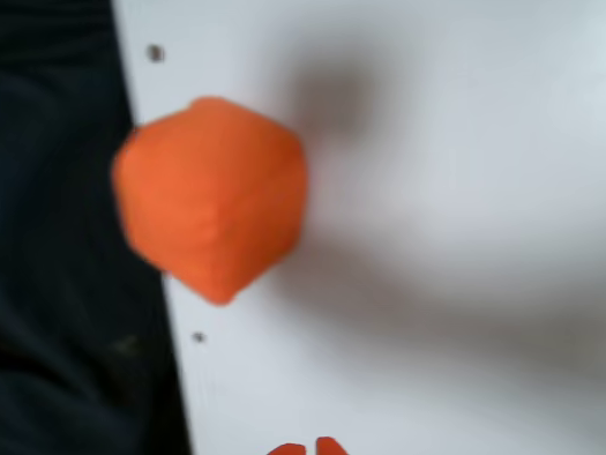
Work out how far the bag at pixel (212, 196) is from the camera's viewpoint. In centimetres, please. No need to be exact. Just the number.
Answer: 14
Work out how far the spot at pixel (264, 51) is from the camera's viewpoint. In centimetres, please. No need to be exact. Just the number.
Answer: 17
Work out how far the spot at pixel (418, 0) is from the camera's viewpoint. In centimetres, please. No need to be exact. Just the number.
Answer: 14
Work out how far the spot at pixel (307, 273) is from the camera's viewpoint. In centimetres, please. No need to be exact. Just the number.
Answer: 20
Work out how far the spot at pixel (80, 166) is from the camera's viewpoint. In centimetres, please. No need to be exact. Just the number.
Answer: 27
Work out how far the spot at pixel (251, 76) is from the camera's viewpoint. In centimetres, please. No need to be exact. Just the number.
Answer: 18
